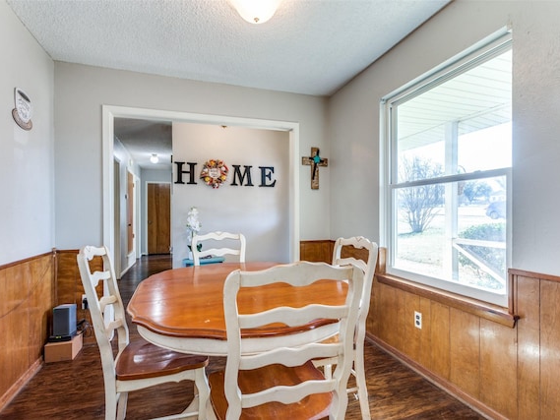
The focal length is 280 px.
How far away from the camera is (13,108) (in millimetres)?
1945

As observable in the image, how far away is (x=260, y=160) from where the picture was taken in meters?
4.17

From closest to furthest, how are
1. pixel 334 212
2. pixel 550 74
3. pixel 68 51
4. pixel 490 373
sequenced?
pixel 550 74 < pixel 490 373 < pixel 68 51 < pixel 334 212

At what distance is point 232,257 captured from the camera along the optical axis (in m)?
4.14

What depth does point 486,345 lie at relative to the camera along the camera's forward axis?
159 cm

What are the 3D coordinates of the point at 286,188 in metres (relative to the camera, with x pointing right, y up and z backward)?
(0.11, 0.33, -4.28)

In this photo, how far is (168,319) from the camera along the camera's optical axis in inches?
45.1

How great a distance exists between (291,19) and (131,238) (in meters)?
5.94

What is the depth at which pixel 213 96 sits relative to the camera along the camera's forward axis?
3.00 meters

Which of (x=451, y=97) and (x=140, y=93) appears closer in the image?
(x=451, y=97)

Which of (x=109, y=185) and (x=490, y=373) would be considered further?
(x=109, y=185)

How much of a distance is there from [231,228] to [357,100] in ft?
7.75

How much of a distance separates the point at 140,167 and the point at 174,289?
7.25m

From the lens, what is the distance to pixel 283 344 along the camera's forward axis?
1.07 m

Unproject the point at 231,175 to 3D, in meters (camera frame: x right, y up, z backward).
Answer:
(-0.68, 0.49, -4.07)

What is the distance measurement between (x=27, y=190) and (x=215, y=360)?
1.91 meters

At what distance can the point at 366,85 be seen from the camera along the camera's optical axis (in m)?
2.67

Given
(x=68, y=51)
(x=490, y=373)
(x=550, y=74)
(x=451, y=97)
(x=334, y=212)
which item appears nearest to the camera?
(x=550, y=74)

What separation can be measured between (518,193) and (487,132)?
440 millimetres

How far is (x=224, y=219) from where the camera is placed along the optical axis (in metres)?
4.05

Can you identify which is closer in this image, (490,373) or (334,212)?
(490,373)

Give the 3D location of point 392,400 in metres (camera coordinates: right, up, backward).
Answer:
(0.70, -1.18, -1.74)

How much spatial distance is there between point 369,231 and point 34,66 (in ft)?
10.0
